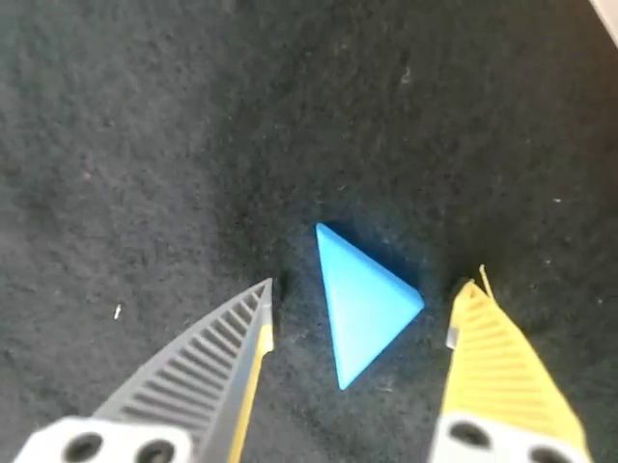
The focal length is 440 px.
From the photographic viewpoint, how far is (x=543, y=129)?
0.100 m

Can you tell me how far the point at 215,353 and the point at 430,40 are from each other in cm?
8.1

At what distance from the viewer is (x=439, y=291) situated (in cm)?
11.7

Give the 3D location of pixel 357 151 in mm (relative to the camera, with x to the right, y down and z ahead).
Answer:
(14, -18, 104)

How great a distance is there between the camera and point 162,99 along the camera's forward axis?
4.02 inches

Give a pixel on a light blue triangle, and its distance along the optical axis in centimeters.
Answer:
[364, 307], 11.3 centimeters

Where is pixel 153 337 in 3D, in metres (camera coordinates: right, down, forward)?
(-0.042, 0.032, 0.128)

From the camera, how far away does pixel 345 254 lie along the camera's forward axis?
0.110m

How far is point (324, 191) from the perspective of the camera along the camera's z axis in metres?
0.108

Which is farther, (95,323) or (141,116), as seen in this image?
(95,323)

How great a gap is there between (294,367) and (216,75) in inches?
3.26

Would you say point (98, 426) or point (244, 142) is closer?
point (98, 426)

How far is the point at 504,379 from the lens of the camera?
8.9 centimetres

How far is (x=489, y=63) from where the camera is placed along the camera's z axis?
3.76 inches

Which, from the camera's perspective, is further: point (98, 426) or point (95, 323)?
point (95, 323)

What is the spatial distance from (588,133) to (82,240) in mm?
127

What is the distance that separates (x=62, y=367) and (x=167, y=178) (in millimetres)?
71

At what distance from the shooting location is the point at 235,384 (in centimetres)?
9.0
